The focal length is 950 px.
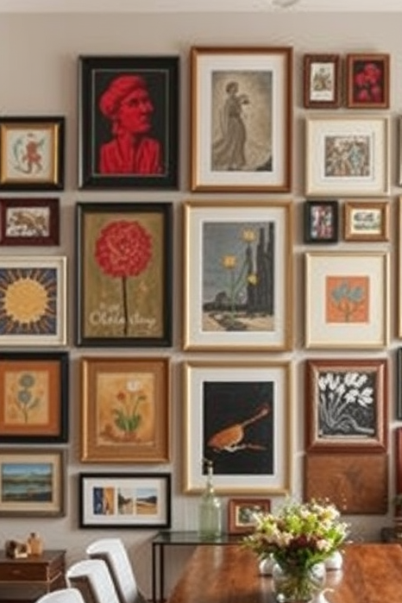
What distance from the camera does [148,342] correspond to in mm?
6303

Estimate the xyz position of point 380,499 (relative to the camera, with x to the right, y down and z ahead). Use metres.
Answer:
(1.17, 1.29, 6.06)

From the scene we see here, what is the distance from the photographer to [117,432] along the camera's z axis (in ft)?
20.6

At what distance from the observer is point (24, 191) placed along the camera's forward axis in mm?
6443

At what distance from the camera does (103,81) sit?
6.40 m

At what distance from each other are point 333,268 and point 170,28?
1.92 m

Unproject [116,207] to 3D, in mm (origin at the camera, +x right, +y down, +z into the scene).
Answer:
(-548, -616, 6343)

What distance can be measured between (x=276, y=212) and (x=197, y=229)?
528 millimetres

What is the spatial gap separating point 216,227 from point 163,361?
95cm

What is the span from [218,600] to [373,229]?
10.2 feet

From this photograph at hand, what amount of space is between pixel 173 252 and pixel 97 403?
1.12 m

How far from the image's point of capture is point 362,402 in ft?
20.1

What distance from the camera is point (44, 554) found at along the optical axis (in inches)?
239

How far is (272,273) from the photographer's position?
622 centimetres

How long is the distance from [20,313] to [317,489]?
228 centimetres

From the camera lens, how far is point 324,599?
366 cm

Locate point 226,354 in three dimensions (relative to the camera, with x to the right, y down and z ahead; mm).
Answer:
(170, 355, 6236)

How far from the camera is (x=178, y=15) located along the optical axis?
20.9ft
